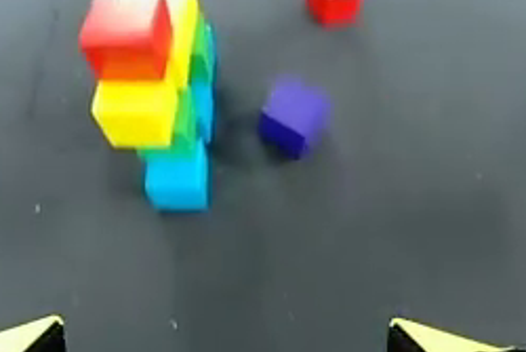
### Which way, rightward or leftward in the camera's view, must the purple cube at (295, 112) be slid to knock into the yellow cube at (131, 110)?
leftward

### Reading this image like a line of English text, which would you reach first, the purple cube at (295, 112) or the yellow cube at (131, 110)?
the yellow cube

